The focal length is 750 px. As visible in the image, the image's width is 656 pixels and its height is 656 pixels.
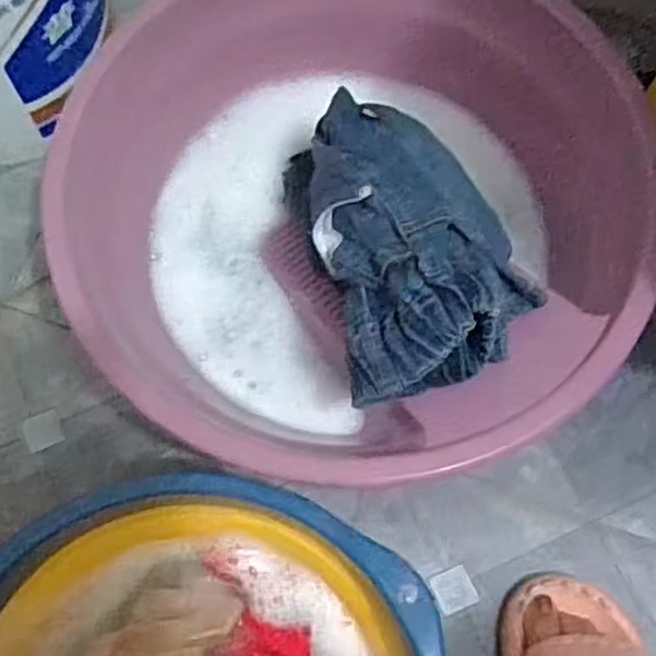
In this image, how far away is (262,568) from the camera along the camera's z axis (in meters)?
0.582

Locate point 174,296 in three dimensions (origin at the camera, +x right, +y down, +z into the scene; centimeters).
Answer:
(-14.3, -2.9, 69.0)

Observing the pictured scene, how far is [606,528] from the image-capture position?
680mm

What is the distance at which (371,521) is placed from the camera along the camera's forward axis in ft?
2.213

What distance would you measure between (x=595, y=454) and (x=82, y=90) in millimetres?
556

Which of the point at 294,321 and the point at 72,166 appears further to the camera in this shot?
the point at 294,321

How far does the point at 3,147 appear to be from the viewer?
30.28 inches

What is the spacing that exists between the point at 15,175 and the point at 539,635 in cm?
67.4

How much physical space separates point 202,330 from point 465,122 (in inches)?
13.33

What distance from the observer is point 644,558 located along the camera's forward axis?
66.9 cm

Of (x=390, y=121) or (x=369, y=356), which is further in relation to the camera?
(x=390, y=121)

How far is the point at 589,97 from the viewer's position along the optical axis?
25.97 inches

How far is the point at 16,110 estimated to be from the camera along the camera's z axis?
73.2 cm

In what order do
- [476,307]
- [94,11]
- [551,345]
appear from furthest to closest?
[94,11]
[551,345]
[476,307]

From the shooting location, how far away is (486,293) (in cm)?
52.8

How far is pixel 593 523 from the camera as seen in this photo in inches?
26.88

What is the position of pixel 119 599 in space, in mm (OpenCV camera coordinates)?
(-163, 212, 567)

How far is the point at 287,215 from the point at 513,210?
221 millimetres

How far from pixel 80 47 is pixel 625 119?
0.499 metres

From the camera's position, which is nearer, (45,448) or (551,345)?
(551,345)

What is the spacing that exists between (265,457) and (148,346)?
15.9 centimetres

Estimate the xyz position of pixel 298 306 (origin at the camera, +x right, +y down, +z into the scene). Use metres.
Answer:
(-0.028, -0.020, 0.692)

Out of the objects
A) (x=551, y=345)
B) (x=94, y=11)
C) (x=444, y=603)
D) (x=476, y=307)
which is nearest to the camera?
(x=476, y=307)
